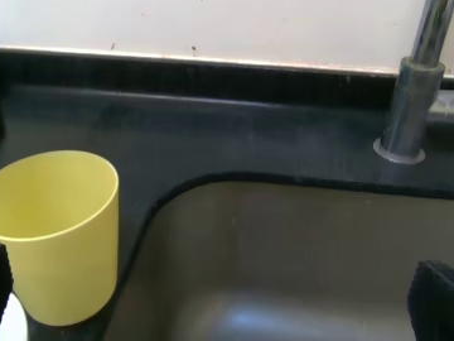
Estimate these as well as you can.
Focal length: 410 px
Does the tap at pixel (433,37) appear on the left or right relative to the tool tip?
Compared with the jaws, the tap at pixel (433,37) is off to the right.
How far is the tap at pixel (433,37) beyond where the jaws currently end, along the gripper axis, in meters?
The approach-axis offset between the TCP and the tap at pixel (433,37) is 0.279 m.
